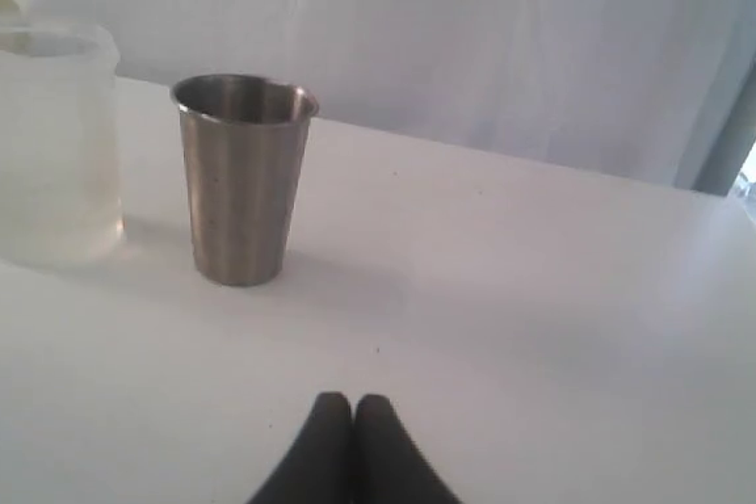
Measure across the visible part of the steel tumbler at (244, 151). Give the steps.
Physical size ≈ 14.0 cm
Endpoints: (244, 75), (244, 286)
Apparent size = 286 - 75 = 211 px
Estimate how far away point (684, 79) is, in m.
0.685
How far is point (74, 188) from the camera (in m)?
0.424
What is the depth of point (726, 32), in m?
0.654
